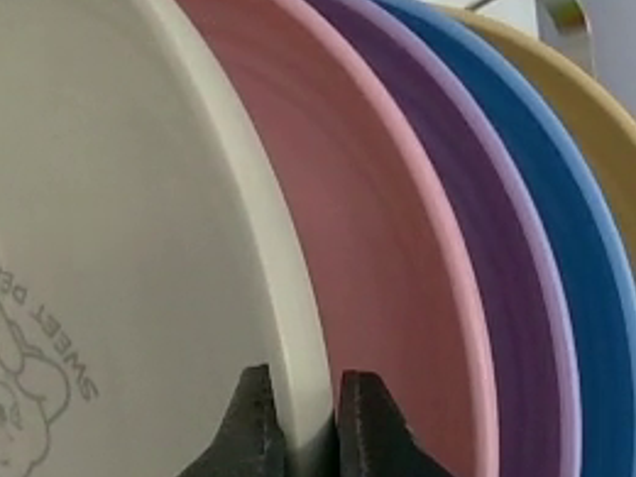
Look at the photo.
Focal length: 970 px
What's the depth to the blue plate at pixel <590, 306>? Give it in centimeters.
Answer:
approximately 18.6cm
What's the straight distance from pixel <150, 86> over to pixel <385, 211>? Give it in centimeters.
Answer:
approximately 4.4cm
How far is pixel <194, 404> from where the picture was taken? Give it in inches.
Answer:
approximately 6.3in
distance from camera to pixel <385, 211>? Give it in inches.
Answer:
approximately 6.4in
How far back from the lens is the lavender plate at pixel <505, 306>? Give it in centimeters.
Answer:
approximately 17.3cm
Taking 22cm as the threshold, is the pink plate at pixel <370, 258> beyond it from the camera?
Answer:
no
